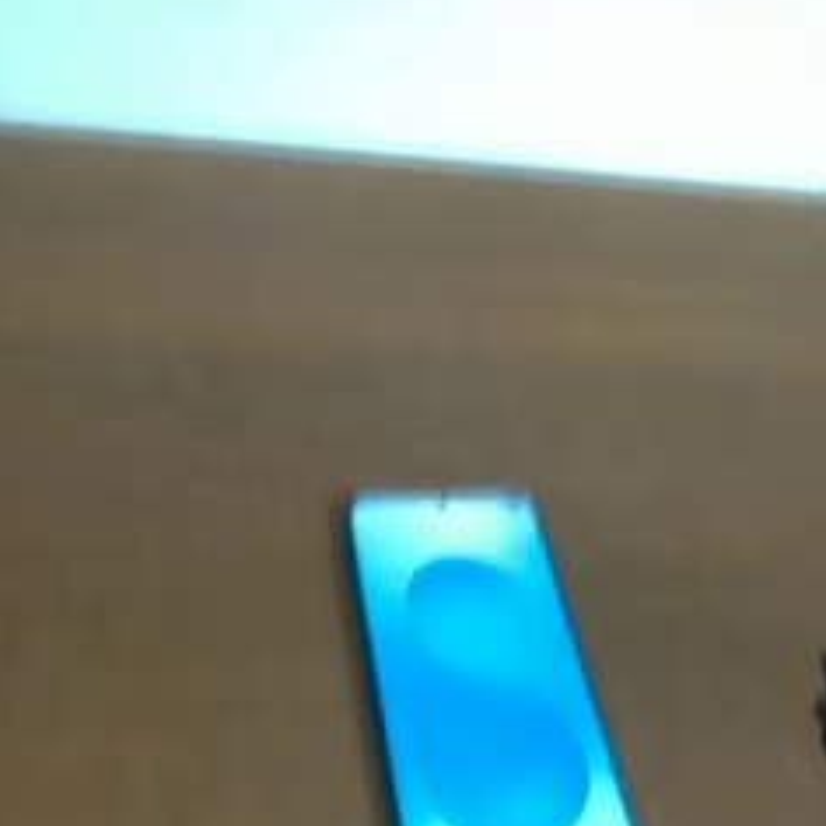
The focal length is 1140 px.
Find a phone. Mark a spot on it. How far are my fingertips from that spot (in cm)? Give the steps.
Where the fingertips would meet: at (319, 670), depth ≈ 9.5 cm
Phone: at (495, 740), depth ≈ 36.2 cm
Ahead = object depth − fingertip depth = 36.2 − 9.5 = 26.7 cm
Right of the fingertips ≈ 5.3 cm
Down from the fingertips ≈ 11.7 cm
Straight-line distance = √(ahead² + right² + down²) = √(26.7² + 5.3² + 11.7²) = 29.6 cm
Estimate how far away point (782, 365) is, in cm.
53.4
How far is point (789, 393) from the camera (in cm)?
52.0
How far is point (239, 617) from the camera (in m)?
0.389
